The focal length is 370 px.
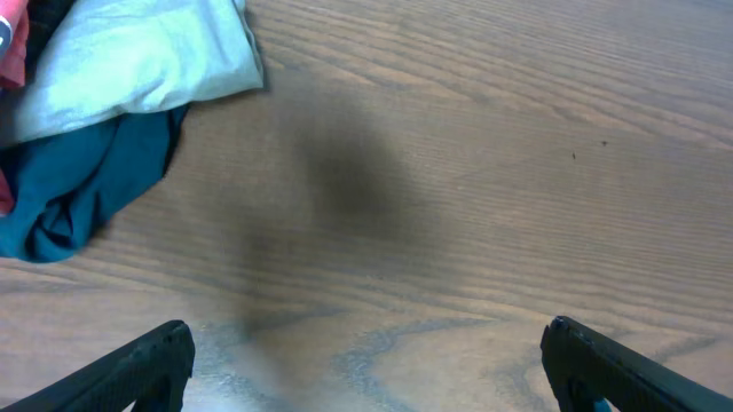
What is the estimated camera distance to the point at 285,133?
27.9cm

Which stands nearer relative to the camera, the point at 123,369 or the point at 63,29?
the point at 123,369

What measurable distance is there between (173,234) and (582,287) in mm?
297

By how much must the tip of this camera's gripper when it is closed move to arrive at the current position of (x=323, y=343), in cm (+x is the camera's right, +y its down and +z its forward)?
(-2.8, 5.4, 14.2)

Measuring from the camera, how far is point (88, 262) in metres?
0.227

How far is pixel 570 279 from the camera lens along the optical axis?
11.17 inches

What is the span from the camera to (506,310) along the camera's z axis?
0.874 ft

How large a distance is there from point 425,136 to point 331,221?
0.344 ft

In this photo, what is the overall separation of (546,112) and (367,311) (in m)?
0.239

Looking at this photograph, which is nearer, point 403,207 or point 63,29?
point 63,29

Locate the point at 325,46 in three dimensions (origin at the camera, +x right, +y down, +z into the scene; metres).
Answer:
(-0.037, -0.135, 0.311)

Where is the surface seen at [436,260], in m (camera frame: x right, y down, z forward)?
(0.049, 0.039, 0.269)

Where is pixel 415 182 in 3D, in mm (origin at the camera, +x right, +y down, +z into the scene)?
(35, -19, 286)

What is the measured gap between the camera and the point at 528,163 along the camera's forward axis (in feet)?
1.022

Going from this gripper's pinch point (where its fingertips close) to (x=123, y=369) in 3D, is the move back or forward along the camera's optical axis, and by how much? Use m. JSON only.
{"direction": "back", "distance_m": 0.026}

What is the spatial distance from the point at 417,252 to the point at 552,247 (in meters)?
0.111

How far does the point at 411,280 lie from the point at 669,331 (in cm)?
20.9

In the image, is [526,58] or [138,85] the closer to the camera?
[138,85]

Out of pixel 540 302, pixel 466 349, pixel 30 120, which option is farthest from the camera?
pixel 540 302

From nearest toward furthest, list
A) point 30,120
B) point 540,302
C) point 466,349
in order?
1. point 30,120
2. point 466,349
3. point 540,302

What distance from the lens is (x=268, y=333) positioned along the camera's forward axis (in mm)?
233

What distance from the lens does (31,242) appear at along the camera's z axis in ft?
0.637

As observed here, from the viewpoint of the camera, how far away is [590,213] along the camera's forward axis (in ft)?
1.006

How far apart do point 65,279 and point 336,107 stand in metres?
0.212

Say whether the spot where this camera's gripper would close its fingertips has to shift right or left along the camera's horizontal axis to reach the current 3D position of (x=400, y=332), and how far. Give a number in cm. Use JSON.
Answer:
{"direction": "right", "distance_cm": 2.1}

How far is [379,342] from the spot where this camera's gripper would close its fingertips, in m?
0.159

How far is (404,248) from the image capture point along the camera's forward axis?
267 mm
